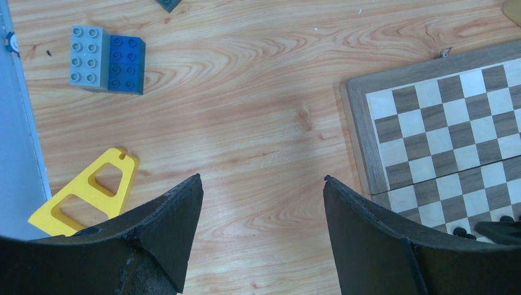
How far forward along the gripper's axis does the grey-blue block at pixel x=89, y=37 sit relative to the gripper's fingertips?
19.1cm
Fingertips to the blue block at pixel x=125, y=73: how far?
24.5cm
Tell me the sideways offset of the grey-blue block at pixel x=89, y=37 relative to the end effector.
left: 18.9cm
